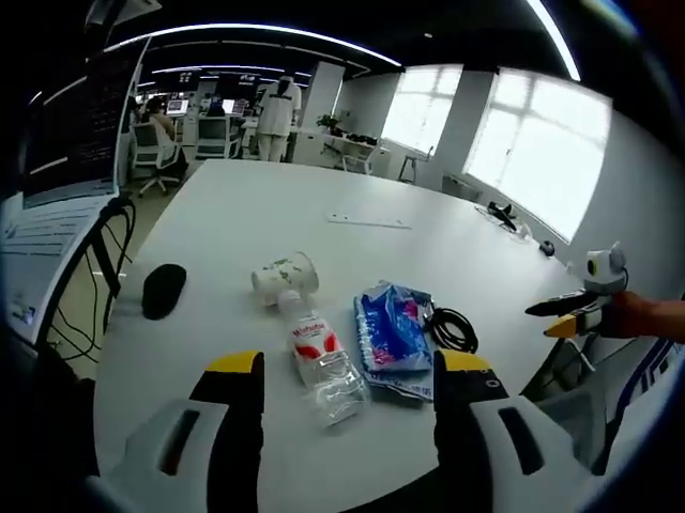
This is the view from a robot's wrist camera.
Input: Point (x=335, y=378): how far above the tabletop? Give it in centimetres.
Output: 4.3 cm.
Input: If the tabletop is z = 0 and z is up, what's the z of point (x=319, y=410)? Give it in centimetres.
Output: 0.0 cm.
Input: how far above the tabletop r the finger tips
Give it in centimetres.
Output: 15.1 cm.
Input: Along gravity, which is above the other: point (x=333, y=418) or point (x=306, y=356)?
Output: Point (x=306, y=356).
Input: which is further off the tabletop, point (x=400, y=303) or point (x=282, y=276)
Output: Point (x=282, y=276).
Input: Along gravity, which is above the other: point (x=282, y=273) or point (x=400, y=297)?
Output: Point (x=282, y=273).
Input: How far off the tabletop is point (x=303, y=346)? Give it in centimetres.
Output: 5.0 cm.
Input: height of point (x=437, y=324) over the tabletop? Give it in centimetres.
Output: 2.3 cm.
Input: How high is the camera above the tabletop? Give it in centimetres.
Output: 25.8 cm.
